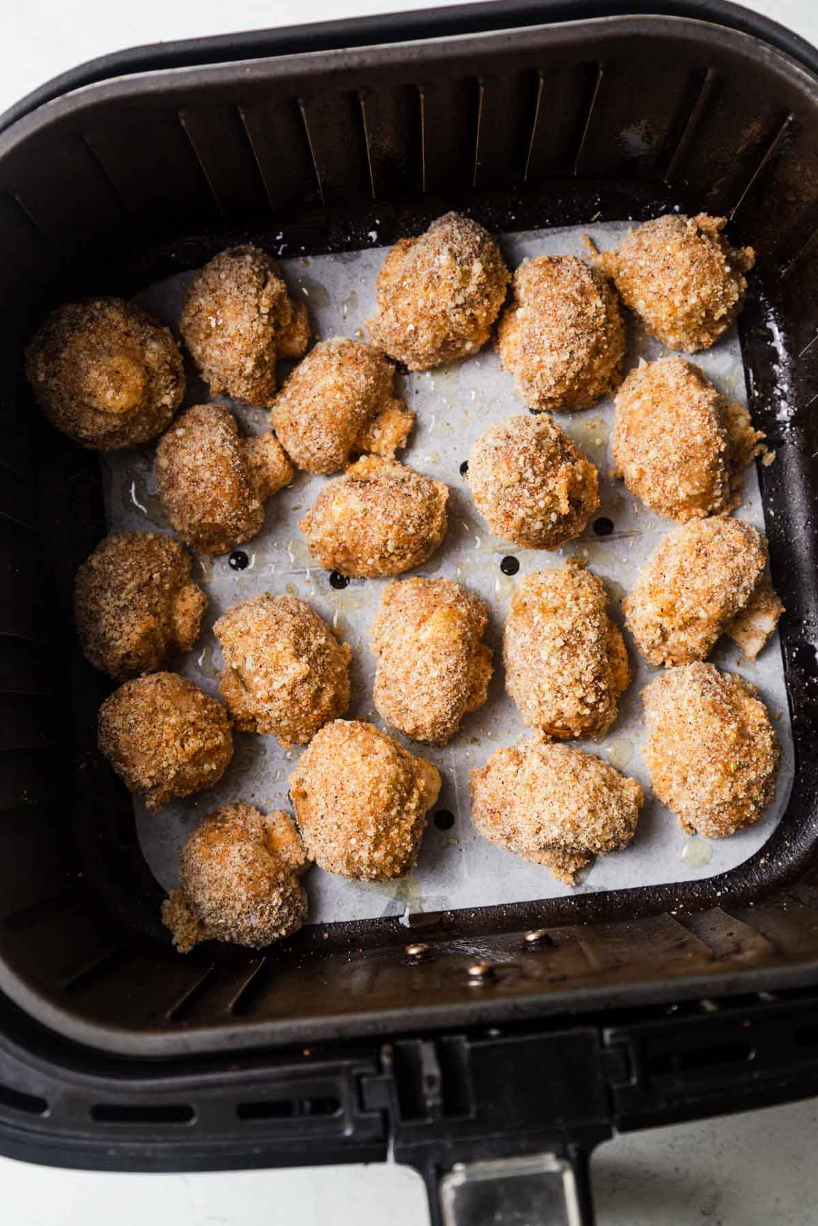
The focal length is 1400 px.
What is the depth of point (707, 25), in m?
0.34
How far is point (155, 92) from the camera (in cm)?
34.2
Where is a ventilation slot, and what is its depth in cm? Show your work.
Pixel: (701, 1058)
Edges: (649, 1066), (754, 1051)
Size in pixels = sqrt((754 - 649)^2 + (1066 - 1051)^2) = 106 px
True size: about 2.3 cm
Distance from the camera = focal length * true size / size in pixels = 1400 * 2.3 / 106 = 30.4 cm
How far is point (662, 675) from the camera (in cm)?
38.5
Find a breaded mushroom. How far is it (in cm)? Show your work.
Pixel: (709, 749)
Edges: (684, 665), (735, 833)
Size in pixels = sqrt((735 - 684)^2 + (833 - 665)^2) = 176 px
True size: about 4.6 cm
Distance from the camera = focal length * true size / size in pixels = 1400 * 4.6 / 176 = 36.6 cm
